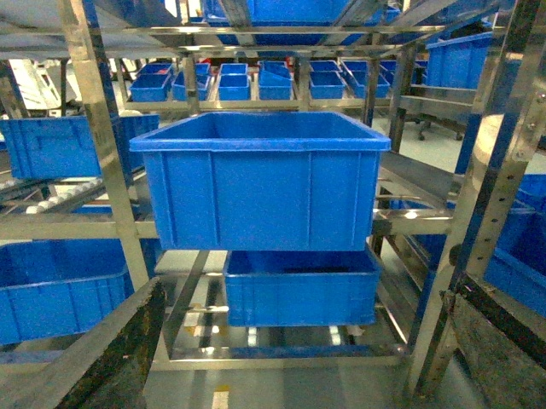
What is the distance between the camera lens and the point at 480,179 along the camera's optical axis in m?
0.65

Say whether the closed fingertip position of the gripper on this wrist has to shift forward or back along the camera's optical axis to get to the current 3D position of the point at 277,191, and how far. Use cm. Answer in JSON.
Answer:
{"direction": "forward", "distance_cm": 38.4}

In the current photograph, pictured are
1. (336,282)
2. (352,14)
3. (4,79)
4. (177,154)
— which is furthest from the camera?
(4,79)

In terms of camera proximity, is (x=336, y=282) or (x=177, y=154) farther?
(x=336, y=282)

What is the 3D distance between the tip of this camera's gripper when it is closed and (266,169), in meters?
0.38

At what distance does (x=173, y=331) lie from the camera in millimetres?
947

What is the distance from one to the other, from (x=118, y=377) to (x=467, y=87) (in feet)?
3.97

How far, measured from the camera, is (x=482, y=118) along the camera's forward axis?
59.5cm

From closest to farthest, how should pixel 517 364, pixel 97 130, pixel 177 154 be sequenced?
pixel 517 364 → pixel 177 154 → pixel 97 130

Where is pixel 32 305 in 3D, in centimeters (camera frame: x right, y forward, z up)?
(-64.0, 87.6, -23.8)

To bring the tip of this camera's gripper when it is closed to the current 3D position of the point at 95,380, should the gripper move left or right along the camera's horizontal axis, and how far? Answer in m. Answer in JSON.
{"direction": "left", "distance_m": 0.046}

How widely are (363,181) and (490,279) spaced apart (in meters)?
0.64

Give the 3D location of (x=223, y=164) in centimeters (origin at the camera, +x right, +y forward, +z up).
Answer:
(-7.9, 46.8, 6.7)

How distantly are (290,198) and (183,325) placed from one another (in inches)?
39.54

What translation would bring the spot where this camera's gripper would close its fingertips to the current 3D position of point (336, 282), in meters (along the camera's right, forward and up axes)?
(0.138, 0.830, -0.165)

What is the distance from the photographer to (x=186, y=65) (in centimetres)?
118.0

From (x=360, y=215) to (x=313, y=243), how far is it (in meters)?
0.08

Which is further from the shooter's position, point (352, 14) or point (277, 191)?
point (352, 14)

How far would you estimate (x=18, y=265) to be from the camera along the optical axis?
1.10m

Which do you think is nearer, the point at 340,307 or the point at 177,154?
the point at 177,154

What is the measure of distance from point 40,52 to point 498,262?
1373mm

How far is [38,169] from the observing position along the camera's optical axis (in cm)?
94.0

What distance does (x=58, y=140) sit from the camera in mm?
917

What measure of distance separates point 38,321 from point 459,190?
3.478ft

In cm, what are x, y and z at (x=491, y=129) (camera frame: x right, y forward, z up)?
(36.8, 60.2, 14.7)

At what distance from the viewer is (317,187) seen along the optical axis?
48.2 centimetres

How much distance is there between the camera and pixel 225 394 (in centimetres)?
107.8
